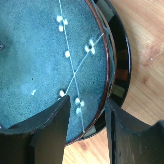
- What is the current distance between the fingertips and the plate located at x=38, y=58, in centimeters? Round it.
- 8 centimetres
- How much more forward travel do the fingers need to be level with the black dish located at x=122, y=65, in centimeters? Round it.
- 4 centimetres
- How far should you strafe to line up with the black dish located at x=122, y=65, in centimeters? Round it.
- 4 centimetres to the right
